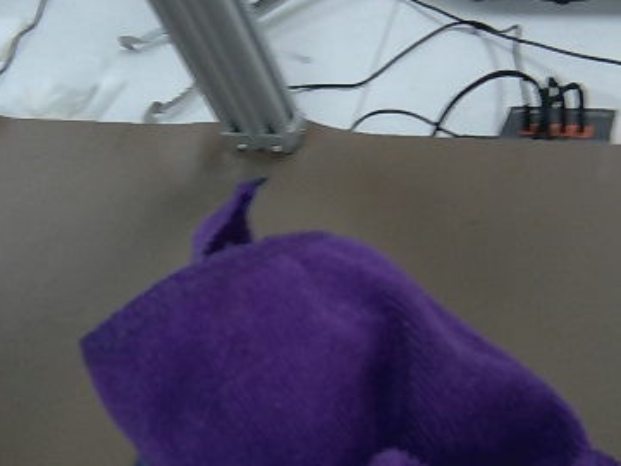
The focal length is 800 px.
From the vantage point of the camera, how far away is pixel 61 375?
1.965 ft

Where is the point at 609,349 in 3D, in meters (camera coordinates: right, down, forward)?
(0.182, 0.071, 0.485)

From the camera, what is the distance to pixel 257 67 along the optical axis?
1.925ft

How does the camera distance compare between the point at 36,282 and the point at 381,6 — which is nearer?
the point at 36,282

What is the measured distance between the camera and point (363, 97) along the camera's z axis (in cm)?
81.8

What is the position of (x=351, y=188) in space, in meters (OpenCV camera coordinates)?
(0.032, -0.034, 0.616)

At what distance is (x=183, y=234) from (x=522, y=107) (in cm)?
31.7

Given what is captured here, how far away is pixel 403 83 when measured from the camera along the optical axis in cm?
81.2

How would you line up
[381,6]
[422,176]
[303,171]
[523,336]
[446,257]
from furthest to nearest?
[381,6], [303,171], [422,176], [446,257], [523,336]

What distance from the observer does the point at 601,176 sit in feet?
1.82

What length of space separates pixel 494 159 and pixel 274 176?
0.573 feet

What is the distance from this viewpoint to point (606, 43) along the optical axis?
750mm

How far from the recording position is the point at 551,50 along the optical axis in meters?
0.77

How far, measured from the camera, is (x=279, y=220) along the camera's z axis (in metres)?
0.62

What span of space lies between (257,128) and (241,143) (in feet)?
0.09

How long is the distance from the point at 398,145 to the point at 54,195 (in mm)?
318

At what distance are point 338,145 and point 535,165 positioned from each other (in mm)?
157

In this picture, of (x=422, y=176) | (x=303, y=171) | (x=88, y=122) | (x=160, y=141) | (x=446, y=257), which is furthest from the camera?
(x=88, y=122)

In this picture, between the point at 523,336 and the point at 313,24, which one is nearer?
the point at 523,336

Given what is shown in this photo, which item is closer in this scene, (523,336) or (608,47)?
(523,336)

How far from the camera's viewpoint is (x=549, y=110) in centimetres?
67.6

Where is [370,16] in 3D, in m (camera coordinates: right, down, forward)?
(0.066, -0.239, 0.887)

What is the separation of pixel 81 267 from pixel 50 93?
40.9 cm
